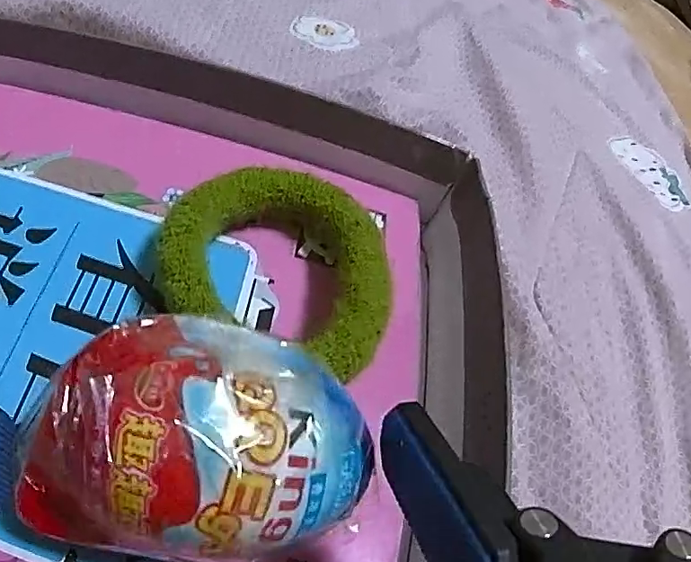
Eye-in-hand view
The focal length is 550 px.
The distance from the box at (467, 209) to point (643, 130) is 10.7in.
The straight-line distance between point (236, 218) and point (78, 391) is 3.5in.
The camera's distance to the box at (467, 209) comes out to 8.1in.
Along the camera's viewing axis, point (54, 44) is 7.2in out.
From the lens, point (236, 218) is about 6.8in away.
